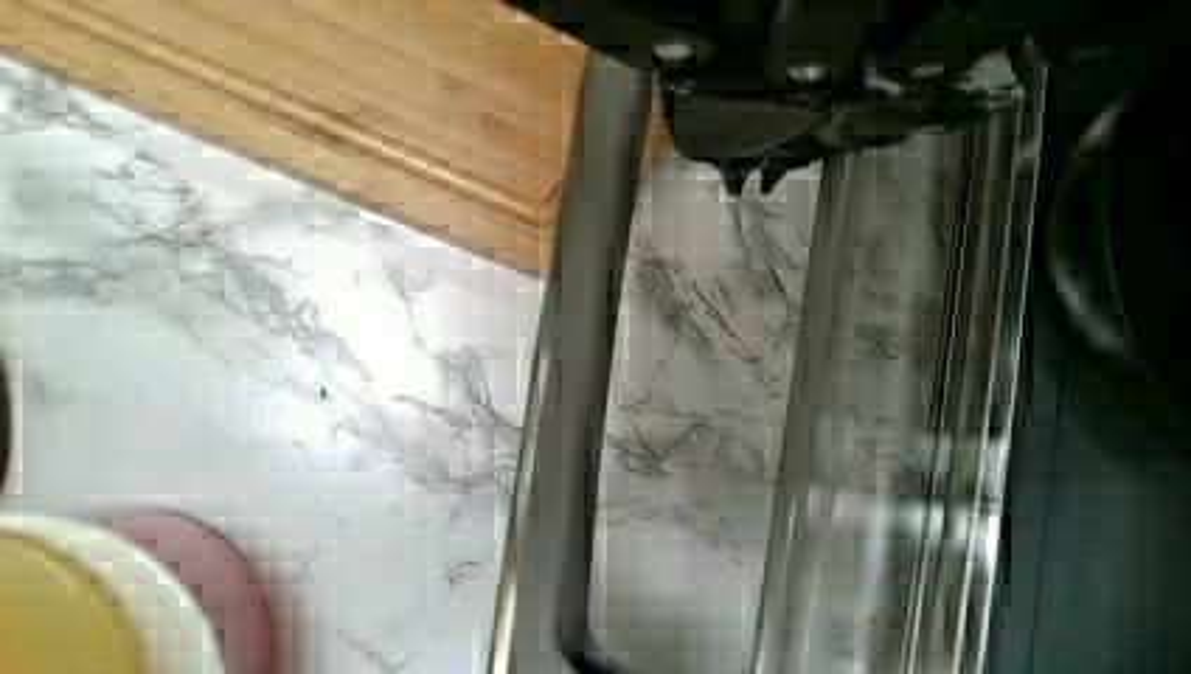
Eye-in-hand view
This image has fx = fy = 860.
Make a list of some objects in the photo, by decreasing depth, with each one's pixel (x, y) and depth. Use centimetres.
black stove: [1096, 534]; 31.9 cm
wooden cutting board: [450, 119]; 31.6 cm
pink plate: [200, 557]; 27.5 cm
black pan: [1119, 226]; 26.9 cm
yellow bowl: [74, 596]; 21.7 cm

